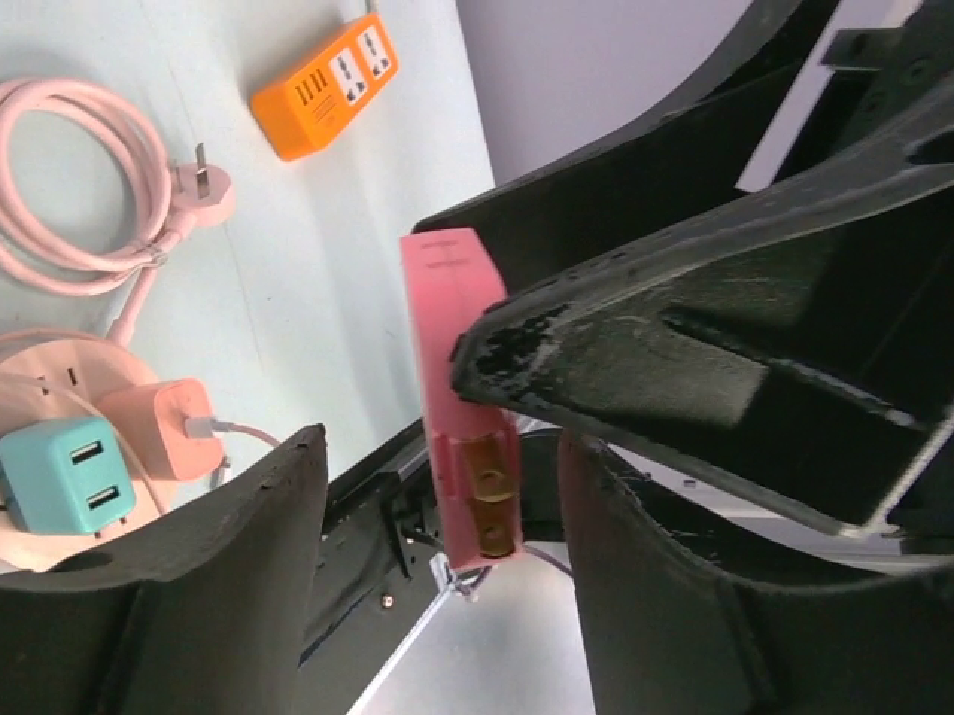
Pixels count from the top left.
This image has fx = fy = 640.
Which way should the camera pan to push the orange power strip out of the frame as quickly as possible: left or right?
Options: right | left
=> right
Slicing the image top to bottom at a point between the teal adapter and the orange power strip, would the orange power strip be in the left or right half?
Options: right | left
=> right
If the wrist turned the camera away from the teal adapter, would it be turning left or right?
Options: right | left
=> right
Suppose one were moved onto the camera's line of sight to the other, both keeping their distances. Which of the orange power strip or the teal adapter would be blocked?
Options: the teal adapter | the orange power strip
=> the orange power strip
